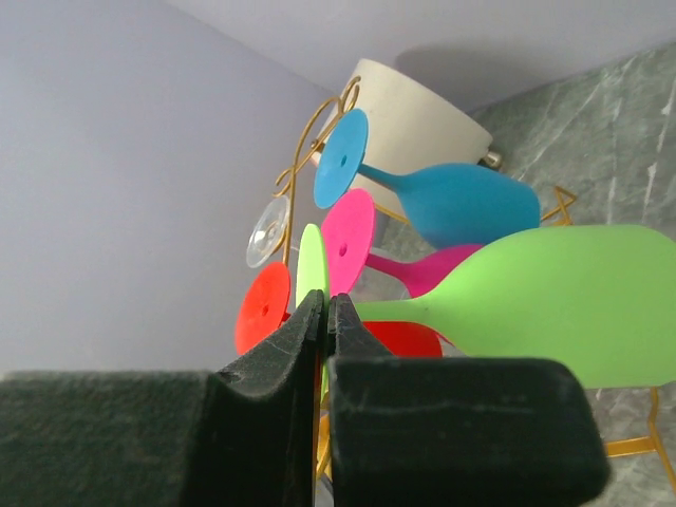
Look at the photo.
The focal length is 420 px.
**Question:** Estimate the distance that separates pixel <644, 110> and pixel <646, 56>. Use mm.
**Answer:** That's roughly 78 mm.

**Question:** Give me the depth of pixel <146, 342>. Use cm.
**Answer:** Estimated at 71.7 cm.

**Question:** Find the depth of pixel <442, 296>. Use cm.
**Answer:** About 18.6 cm.

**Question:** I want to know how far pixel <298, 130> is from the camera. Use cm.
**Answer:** Estimated at 82.4 cm.

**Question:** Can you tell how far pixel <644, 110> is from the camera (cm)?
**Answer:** It's roughly 47.3 cm from the lens.

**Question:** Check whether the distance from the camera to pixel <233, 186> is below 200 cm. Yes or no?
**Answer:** yes

